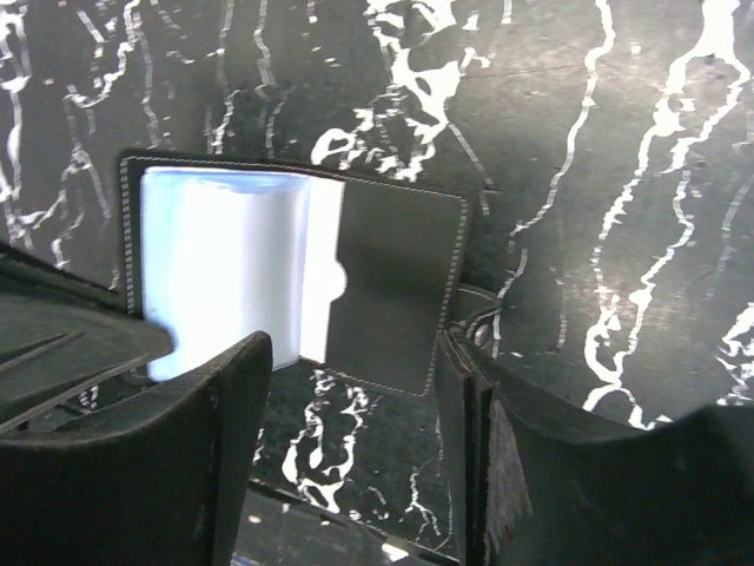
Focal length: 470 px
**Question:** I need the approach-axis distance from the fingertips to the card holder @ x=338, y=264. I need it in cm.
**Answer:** Estimated 6.6 cm.

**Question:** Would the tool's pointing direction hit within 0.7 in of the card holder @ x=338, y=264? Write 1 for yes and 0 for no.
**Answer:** 0

